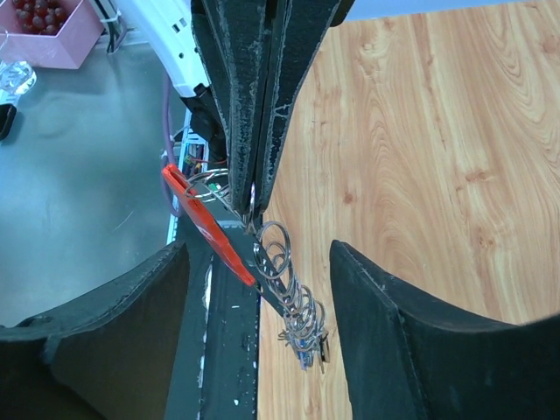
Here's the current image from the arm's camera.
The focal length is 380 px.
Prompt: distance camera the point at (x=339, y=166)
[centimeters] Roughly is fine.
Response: Around 53 cm

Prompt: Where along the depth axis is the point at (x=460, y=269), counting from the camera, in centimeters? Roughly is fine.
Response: Around 45 cm

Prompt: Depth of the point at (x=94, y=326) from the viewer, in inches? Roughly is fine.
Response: Around 3 in

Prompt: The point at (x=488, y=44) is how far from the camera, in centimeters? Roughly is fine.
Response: Around 60 cm

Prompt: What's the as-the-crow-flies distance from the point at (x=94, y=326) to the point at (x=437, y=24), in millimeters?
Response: Around 709 mm

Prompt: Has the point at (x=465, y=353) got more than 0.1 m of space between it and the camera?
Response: No

